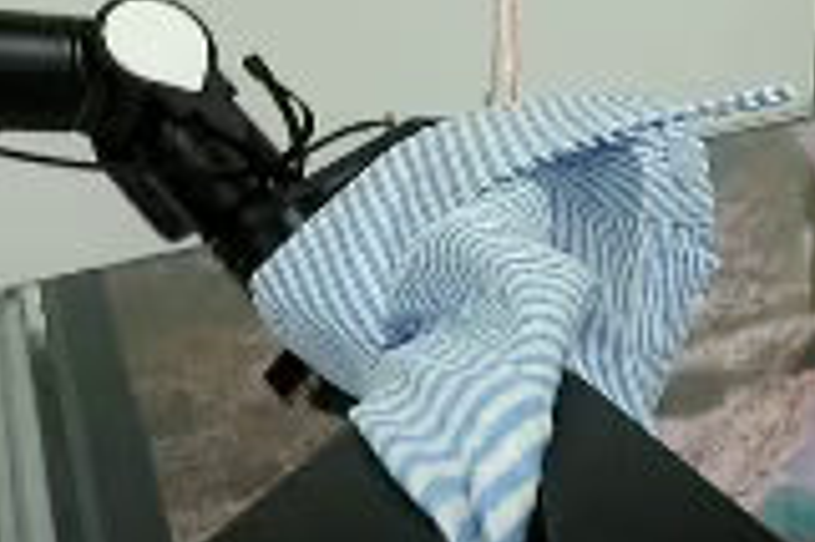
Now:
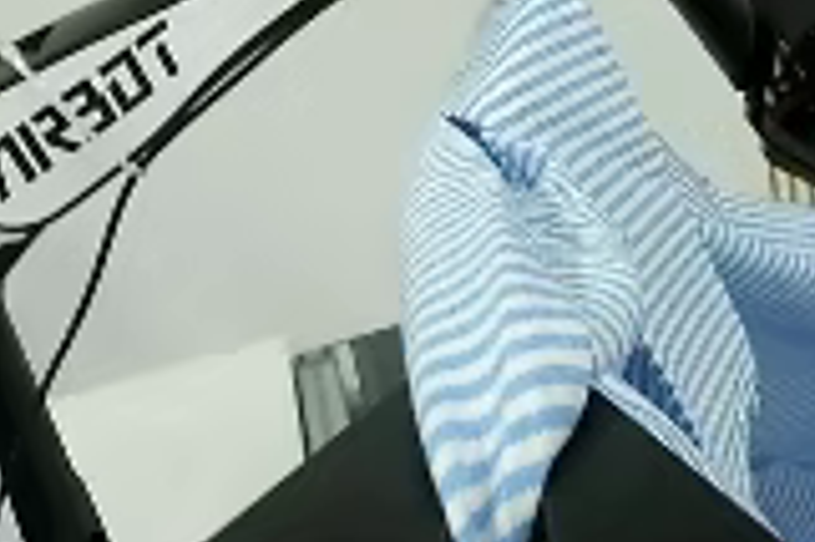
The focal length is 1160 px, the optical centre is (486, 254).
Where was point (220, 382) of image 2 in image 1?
out of view
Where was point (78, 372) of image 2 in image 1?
out of view
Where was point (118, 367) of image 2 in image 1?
out of view
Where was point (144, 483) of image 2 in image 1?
out of view
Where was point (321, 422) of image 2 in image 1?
[3, 365]
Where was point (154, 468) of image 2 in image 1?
out of view
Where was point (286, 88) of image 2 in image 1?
out of view
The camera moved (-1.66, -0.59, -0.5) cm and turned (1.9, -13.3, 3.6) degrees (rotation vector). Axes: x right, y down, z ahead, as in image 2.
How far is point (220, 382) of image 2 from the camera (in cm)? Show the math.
Match in image 1: out of view, so can't triangulate
Depth by eye ≈ 118.4 cm
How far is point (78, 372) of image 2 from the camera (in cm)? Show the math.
Match in image 1: out of view, so can't triangulate
Depth by eye ≈ 122.8 cm
